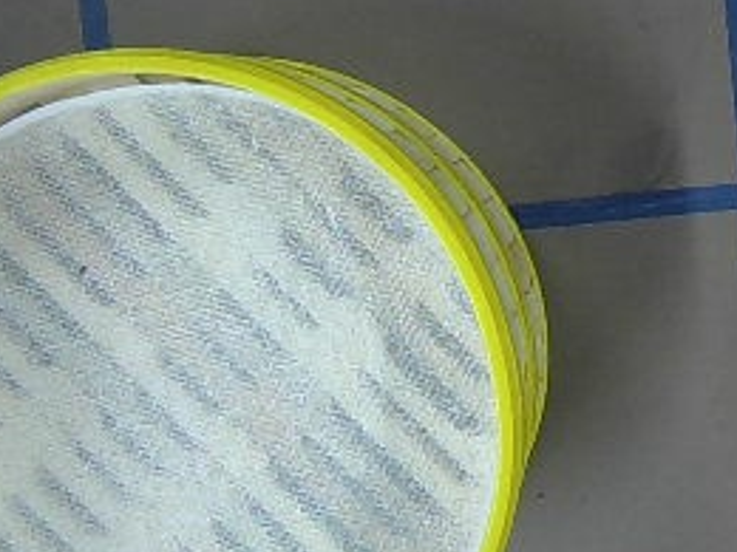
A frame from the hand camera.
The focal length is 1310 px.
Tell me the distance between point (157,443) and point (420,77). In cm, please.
16.4
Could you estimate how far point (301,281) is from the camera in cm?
42.4
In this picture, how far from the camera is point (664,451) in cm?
49.7
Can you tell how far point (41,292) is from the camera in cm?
44.3
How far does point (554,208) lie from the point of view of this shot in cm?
49.2
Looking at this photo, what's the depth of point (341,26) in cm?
49.8
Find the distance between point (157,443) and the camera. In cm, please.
44.1
